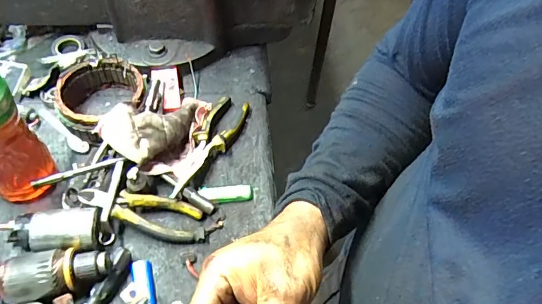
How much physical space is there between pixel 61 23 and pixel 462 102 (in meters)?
0.64

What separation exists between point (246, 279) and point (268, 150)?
360 millimetres

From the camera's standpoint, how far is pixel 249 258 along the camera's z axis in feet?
0.99

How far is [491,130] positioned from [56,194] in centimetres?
53.6

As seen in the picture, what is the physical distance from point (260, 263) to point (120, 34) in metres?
0.53

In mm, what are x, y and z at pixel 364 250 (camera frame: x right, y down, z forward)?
(82, 86, 368)

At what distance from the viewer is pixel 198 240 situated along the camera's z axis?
55.9 cm

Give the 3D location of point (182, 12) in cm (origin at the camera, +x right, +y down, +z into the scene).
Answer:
(-13.9, -22.1, 66.6)

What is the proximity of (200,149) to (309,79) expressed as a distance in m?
0.40

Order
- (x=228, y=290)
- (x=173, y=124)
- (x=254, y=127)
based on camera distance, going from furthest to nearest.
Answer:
(x=254, y=127)
(x=173, y=124)
(x=228, y=290)

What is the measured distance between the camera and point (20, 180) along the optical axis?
0.51 m

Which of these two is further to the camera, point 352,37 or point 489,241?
point 352,37

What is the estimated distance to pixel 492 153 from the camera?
0.24m

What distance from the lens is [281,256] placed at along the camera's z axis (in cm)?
30.5

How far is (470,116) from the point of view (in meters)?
0.25

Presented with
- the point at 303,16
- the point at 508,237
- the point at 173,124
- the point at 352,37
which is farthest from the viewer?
the point at 352,37

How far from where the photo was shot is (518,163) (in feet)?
0.74

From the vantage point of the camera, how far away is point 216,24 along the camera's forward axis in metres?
0.69

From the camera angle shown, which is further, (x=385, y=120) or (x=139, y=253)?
(x=139, y=253)

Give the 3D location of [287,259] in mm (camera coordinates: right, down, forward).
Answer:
(12, 78, 304)

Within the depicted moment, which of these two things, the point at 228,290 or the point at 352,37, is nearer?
the point at 228,290

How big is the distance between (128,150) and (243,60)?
0.29 metres

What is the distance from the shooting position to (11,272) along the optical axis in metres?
0.46
